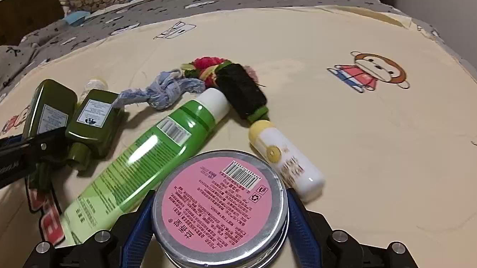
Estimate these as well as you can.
Q: distance camera the pink label
A. 0.202 metres B. 0.044 metres C. 0.020 metres D. 0.094 metres
A: D
Q: Before I do anything, I need to know how wide the pink label is.
A. 0.051 metres B. 0.032 metres
A: A
Q: Need depth of the cream sheet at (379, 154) from the camera.
A. 0.402 metres B. 0.130 metres C. 0.705 metres D. 0.229 metres
A: B
Q: How far from the pink label at (219, 210) is the yellow cap at (260, 129)?
A. 0.041 metres B. 0.071 metres
A: B
